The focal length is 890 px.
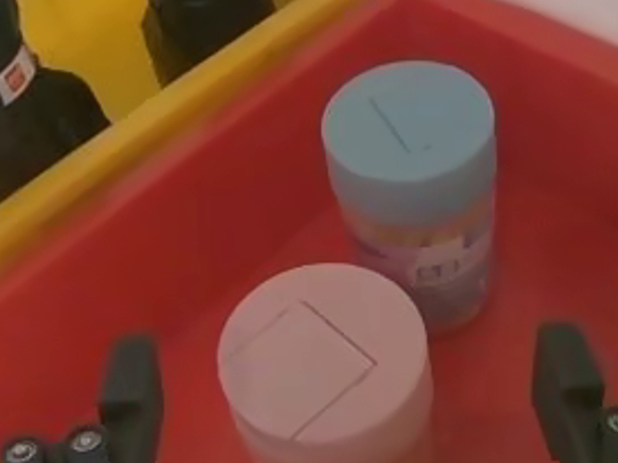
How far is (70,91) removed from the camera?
306 millimetres

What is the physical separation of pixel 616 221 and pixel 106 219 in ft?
0.558

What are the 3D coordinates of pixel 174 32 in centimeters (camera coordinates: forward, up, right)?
(33.6, 7.6, -5.2)

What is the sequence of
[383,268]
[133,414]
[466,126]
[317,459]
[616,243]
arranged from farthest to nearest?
[616,243], [383,268], [466,126], [317,459], [133,414]

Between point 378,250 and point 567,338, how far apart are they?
0.099 metres

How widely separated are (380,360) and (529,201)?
0.479 ft

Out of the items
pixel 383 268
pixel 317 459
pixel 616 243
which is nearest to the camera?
pixel 317 459

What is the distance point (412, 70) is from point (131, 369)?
13.7 centimetres

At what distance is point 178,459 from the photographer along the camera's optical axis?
0.936ft

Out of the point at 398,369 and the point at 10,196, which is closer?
the point at 398,369

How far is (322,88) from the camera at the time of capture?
305 mm

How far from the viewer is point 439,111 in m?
0.246

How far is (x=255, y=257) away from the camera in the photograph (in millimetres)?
320

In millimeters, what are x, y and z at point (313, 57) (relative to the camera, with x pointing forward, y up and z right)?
(300, 60, 2)

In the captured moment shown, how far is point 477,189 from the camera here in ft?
0.802

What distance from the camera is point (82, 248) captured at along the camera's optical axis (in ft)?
0.860

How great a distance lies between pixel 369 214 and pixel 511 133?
3.67 inches

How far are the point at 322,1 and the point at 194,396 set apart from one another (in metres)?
0.145

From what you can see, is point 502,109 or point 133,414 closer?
point 133,414

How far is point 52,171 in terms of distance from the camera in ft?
0.904

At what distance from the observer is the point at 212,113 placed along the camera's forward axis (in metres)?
0.288

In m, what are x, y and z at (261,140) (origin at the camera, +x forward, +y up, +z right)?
(0.294, 0.031, -0.016)

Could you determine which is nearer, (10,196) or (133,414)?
(133,414)
